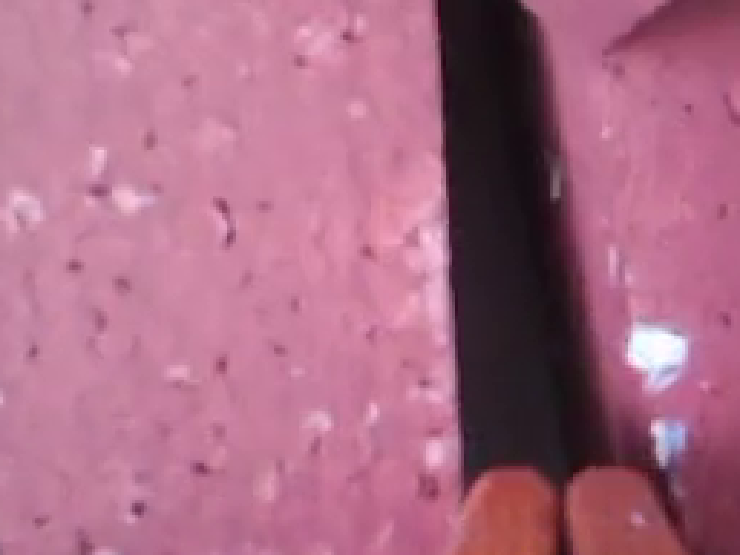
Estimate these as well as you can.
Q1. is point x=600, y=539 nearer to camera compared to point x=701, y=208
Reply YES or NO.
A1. YES

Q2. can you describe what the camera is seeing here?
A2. it's a blurry close-up of a pinkish surface with dark and light specks on the left. a black strip runs down the right of the middle, with a shinier pink area beyond it that has a couple of bright glints. two orange rounded tips poke in at the bottom.

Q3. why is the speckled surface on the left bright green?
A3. it isn't green, it's pink

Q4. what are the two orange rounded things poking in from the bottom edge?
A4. probably the gripper's fingertips

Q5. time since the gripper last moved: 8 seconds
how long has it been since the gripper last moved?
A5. 8 seconds

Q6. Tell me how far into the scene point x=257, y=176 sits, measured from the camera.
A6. 0.121 m

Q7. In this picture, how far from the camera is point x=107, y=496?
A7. 0.119 m

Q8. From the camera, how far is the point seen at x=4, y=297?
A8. 0.119 m

